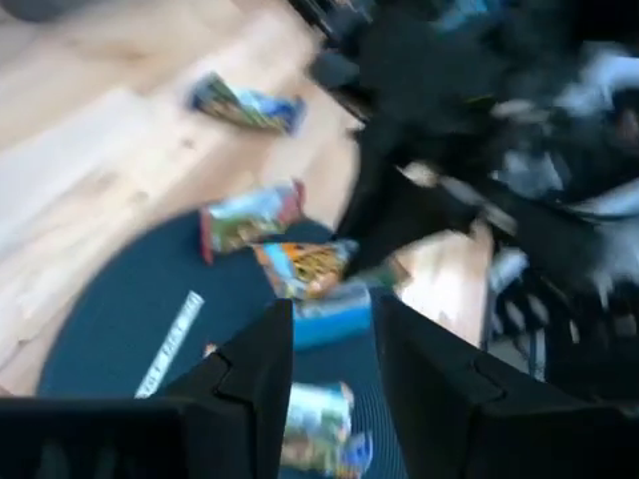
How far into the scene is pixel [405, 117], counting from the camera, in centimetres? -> 21.0 cm.
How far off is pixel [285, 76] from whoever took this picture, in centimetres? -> 51.9 cm.
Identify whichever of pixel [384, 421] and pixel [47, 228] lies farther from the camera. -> Pixel [384, 421].
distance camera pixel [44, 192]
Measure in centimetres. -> 28.3 cm.
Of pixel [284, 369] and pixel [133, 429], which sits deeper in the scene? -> Pixel [284, 369].
